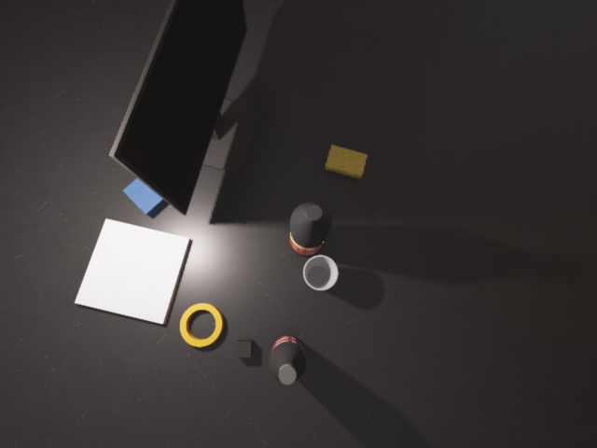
more remote of the sponge located at (346, 161) and the bottle located at (309, 228) - The sponge
pixel (226, 136) ↔ the bottle located at (309, 228) distance - 477mm
depth to the box located at (145, 198) - 888mm
pixel (245, 200) camera depth - 946mm
